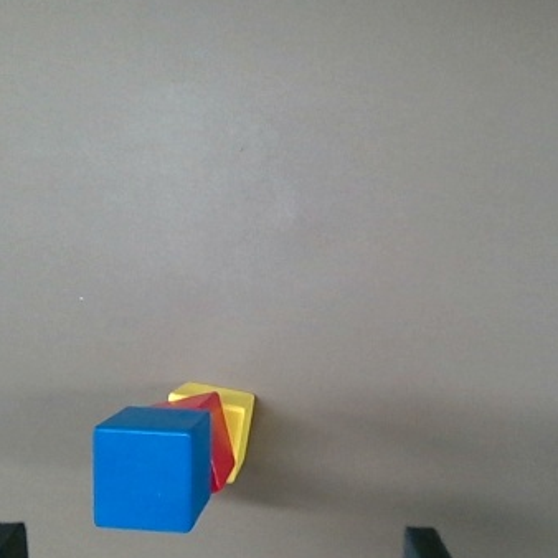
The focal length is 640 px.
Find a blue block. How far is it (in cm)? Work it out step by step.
Pixel: (149, 449)
Opposite edges: (151, 408), (151, 529)
Apparent size = 529 - 408 = 121 px
Physical size: about 6.2 cm
Depth = focal length * physical size / apparent size = 640 * 6.2 / 121 = 32.8 cm
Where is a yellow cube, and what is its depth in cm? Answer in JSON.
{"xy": [236, 403], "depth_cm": 40.7}
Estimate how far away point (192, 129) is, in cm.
44.1
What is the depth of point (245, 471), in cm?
45.1
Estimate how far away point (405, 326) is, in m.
0.432
